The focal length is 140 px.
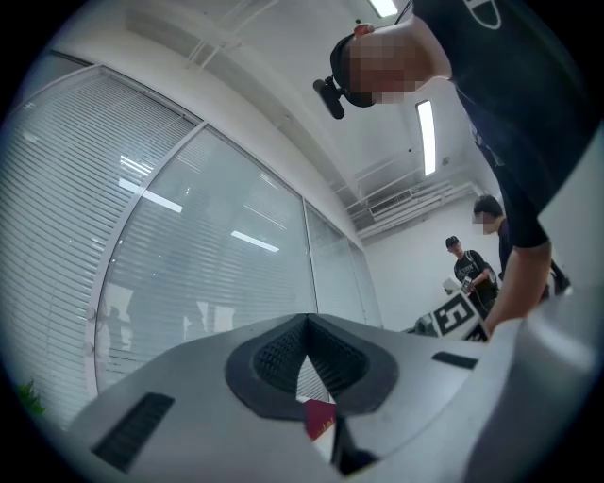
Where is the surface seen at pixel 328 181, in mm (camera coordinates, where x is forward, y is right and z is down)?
(2998, 585, -1325)

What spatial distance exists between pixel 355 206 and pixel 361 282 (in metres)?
2.103

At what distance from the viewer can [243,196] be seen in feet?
2.714

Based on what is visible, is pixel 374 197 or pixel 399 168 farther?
pixel 374 197

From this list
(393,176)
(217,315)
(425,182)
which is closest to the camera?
(217,315)

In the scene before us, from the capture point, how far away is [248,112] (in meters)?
1.273

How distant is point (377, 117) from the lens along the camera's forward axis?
1696mm

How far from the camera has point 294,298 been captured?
0.864m

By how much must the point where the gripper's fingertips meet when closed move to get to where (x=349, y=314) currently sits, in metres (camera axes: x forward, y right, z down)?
(1.283, 0.499, 0.741)

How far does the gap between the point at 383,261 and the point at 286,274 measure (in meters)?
2.828

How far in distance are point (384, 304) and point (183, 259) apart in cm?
323.2

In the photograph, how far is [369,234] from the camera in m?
3.308

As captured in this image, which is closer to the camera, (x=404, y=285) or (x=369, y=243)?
(x=404, y=285)

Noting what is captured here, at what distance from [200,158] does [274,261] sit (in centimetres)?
74.3

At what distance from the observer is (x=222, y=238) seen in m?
0.627

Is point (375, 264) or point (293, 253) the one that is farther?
point (375, 264)

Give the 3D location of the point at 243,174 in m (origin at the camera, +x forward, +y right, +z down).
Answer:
(0.887, -0.402, -0.455)

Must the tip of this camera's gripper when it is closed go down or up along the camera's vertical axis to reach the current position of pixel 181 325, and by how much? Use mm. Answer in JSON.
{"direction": "down", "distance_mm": 243}

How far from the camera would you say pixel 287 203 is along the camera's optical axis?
1212mm

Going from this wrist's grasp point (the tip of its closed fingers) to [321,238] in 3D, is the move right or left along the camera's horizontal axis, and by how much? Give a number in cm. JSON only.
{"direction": "right", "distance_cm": 19.4}

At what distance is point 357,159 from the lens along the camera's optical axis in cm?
247.2

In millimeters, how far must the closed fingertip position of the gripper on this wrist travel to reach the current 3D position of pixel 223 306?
572

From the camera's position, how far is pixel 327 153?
2384 millimetres

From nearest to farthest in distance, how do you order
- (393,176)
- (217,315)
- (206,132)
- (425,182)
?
(217,315) → (206,132) → (425,182) → (393,176)

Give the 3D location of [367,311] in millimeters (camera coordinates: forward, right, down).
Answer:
(1915, 983, 1073)

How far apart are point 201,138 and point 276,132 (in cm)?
144.5

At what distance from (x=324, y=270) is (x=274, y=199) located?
0.766 m
